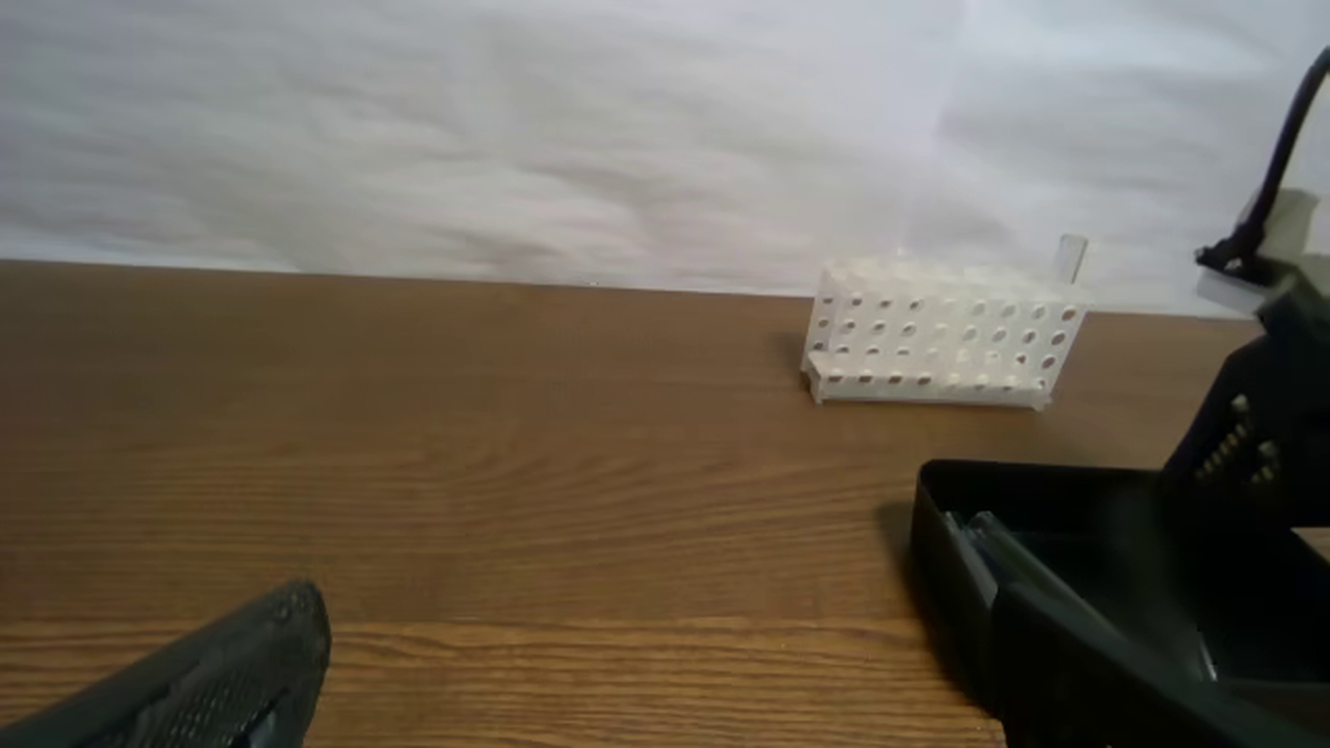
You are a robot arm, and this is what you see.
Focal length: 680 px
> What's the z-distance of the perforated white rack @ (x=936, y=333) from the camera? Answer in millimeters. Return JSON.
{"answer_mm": 467}
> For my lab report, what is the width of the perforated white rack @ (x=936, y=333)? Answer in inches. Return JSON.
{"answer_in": 3.8}
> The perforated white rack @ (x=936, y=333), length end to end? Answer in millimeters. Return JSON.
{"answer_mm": 184}
